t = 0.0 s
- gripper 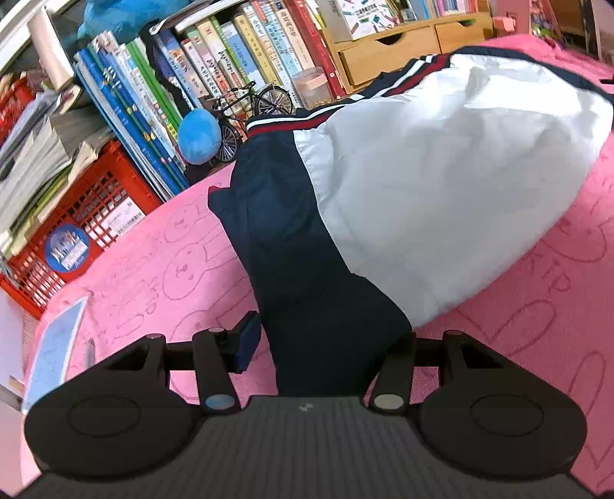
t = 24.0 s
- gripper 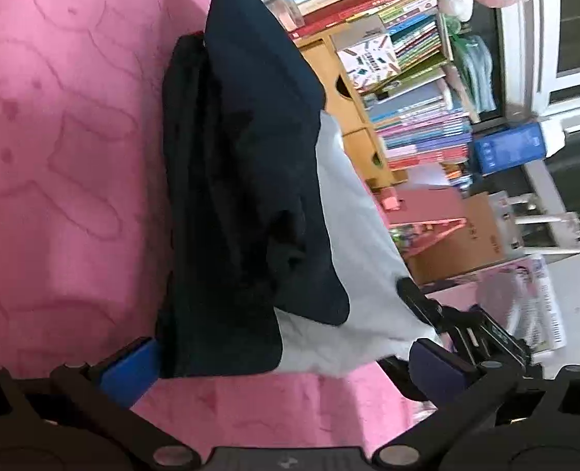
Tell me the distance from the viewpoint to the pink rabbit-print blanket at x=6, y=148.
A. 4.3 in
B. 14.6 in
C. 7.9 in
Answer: A
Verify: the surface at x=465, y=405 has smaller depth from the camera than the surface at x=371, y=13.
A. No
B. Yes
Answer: B
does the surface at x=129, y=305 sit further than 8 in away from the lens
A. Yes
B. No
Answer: B
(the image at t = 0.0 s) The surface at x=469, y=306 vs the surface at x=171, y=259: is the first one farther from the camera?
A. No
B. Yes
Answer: A
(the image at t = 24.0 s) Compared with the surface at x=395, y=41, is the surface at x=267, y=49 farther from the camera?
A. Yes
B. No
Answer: B
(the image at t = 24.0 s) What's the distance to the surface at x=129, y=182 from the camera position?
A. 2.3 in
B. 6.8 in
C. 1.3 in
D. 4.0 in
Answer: B
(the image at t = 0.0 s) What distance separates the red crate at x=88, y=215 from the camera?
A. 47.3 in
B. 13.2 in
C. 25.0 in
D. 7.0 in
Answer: B
